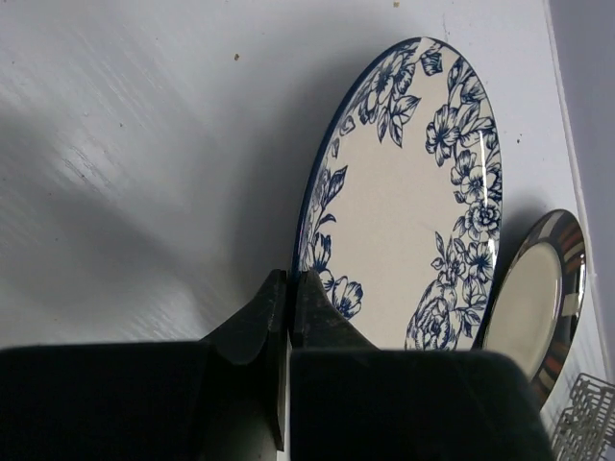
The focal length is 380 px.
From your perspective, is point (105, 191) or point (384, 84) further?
point (384, 84)

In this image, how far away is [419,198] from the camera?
0.226 meters

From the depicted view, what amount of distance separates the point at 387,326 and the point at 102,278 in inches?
6.20

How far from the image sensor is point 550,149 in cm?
35.7

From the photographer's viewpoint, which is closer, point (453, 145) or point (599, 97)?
point (453, 145)

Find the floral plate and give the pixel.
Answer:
(403,222)

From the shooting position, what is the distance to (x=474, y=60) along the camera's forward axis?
256mm

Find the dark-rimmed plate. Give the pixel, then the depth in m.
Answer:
(534,298), 0.385 m

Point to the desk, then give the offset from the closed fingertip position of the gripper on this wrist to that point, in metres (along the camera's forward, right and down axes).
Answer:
[144,144], offset (-0.012, -0.055, -0.050)

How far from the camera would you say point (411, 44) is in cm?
18.2

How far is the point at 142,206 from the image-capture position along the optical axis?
0.459 feet

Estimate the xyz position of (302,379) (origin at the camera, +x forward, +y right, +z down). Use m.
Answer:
(0.032, -0.001, 0.012)

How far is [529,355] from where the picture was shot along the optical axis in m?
0.394

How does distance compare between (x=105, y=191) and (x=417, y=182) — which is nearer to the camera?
(x=105, y=191)

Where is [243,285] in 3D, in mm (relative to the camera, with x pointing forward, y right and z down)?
(172, -30, 23)

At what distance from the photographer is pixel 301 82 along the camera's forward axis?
173 mm

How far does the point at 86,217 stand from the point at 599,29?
1.400ft

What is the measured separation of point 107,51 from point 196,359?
12.9cm

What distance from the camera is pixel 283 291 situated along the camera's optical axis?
0.117 metres

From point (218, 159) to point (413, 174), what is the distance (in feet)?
0.385
